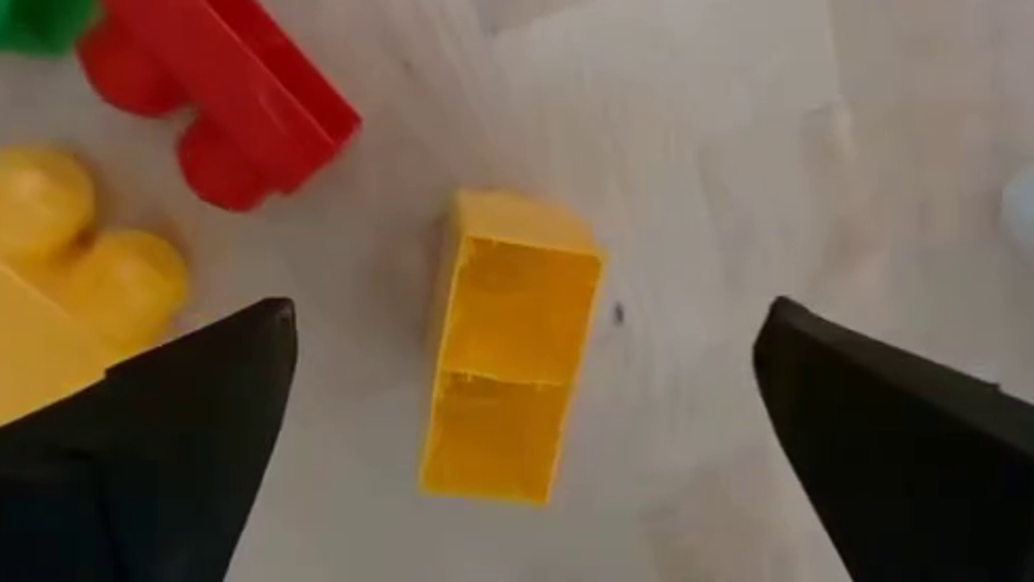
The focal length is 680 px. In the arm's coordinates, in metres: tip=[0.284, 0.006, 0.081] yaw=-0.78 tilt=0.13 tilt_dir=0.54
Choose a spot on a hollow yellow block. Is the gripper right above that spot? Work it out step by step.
Hollow yellow block: at (507, 343)
Where the gripper would land: (507, 238)
Offset right in the picture ≈ 0.000 m
Offset up in the picture ≈ -0.024 m
Picture right, in the arm's axes = (cos(yaw), sin(yaw)) = (cos(-0.78), sin(-0.78)) = (0.711, -0.703)
Picture up, in the arm's axes = (-sin(yaw), cos(yaw)) = (0.703, 0.711)
Move = offset right × picture right + offset up × picture up = 0.000 × (0.711, -0.703) + (-0.024) × (0.703, 0.711) = (-0.017, -0.017) m
New position = tip + move = (0.284, 0.006) + (-0.017, -0.017) = (0.267, -0.011) m
Distance to move = √((-0.017)² + (-0.017)²) = 0.024 m
Lined up (within 0.02 m)? 0.024 ≥ 0.02, so no
